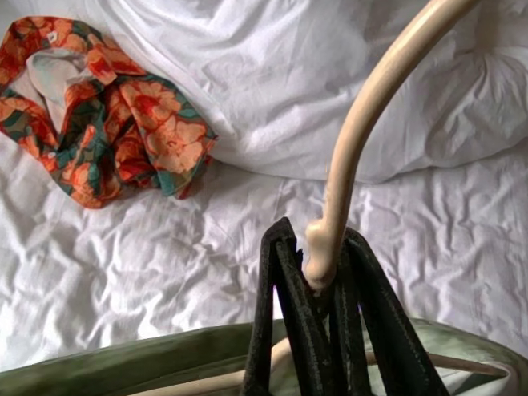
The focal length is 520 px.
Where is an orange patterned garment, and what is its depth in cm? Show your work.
Pixel: (99, 116)
Edge pixels: (51, 175), (133, 61)
Size in pixels = √((133 - 51)² + (175 - 61)²) = 140 px
Real size ≈ 22.5 cm
Depth = focal length · real size / size in pixels = 520 · 22.5 / 140 = 83.6 cm
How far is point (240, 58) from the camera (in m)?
0.77
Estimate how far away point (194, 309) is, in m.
0.73
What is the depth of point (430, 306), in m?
0.77
